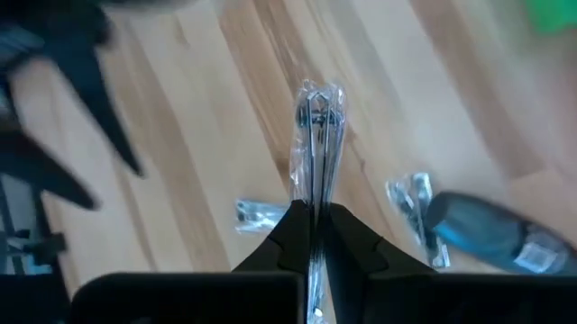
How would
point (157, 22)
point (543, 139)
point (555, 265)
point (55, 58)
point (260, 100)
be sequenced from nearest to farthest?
point (55, 58)
point (555, 265)
point (543, 139)
point (260, 100)
point (157, 22)

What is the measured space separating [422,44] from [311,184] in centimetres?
22.0

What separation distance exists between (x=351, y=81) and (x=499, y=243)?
17.4 centimetres

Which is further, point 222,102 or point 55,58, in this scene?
point 222,102

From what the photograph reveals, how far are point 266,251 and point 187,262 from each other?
286 mm

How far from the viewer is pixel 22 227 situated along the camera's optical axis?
0.39 meters

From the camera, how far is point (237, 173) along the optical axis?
0.996 feet

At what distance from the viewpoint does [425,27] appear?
0.26m

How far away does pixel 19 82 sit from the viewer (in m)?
0.41

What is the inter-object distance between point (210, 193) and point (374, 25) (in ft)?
0.76

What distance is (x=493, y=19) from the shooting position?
239 mm

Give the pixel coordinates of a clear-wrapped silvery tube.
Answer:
(315, 143)

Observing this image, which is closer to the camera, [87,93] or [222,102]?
[87,93]

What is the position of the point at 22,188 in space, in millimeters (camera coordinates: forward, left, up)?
(400, 367, -35)

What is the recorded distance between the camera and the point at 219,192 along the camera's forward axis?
1.016ft

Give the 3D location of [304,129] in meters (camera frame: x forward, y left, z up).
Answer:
(0.100, -0.005, 0.012)

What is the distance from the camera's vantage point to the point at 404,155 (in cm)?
25.7

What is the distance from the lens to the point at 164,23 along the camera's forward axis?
13.30 inches
